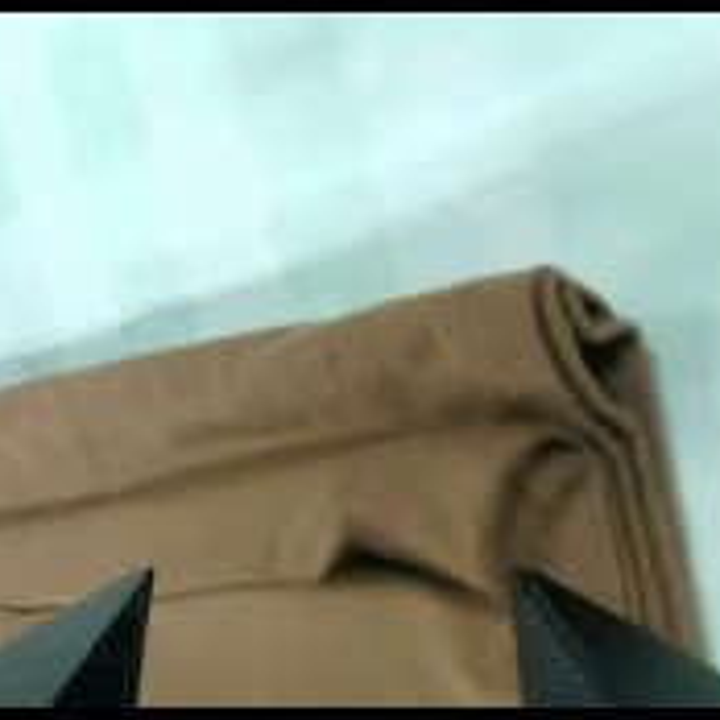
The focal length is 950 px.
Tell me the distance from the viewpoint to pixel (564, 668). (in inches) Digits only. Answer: 6.5
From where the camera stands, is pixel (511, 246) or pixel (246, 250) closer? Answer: pixel (511, 246)
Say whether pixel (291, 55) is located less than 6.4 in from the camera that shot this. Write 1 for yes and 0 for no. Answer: 0
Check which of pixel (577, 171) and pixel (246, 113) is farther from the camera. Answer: pixel (246, 113)
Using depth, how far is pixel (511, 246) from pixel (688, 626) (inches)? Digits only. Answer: 3.4
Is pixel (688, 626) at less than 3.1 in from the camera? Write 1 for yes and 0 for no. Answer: 0
